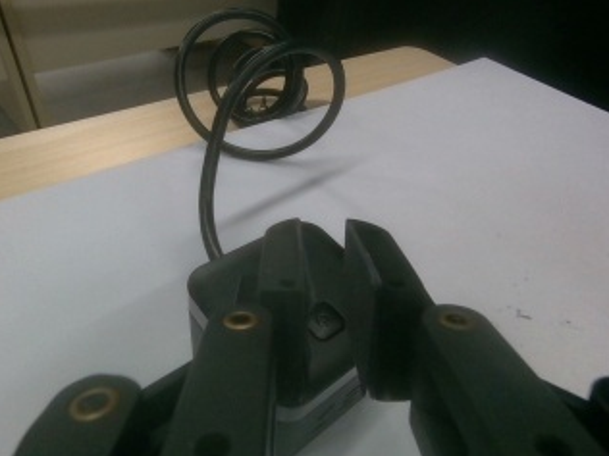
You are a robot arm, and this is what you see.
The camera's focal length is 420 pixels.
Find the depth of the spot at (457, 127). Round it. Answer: 37 cm.
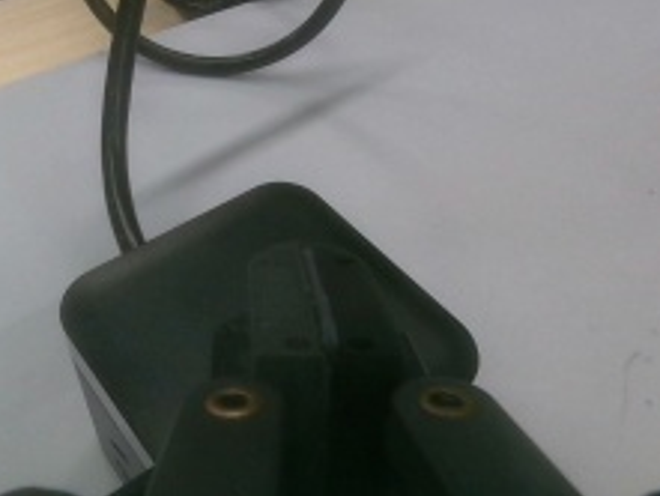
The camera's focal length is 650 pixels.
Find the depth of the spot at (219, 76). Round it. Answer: 25 cm.
